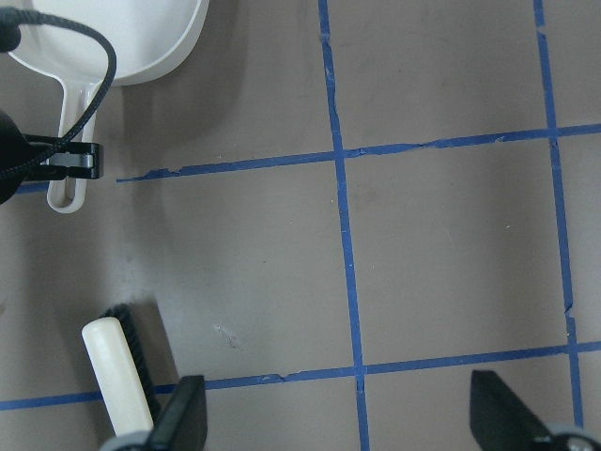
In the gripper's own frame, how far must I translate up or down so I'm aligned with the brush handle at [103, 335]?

down 8.3 centimetres

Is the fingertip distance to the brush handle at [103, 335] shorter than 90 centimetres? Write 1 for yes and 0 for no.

1

